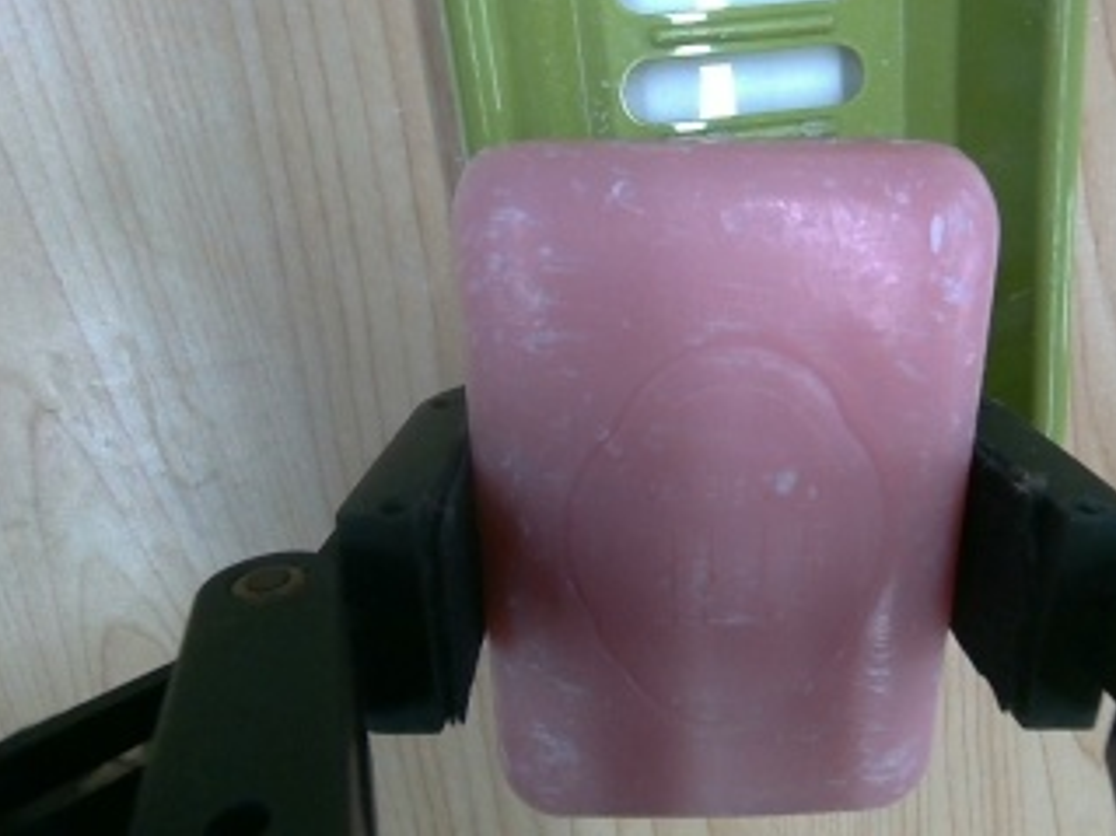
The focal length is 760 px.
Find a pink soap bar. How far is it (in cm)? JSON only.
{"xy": [729, 288], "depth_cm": 6.0}
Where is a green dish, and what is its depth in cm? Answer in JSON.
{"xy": [970, 61], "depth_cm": 12.6}
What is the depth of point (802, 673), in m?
0.069
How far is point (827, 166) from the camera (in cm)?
6.0
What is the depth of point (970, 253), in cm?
6.1
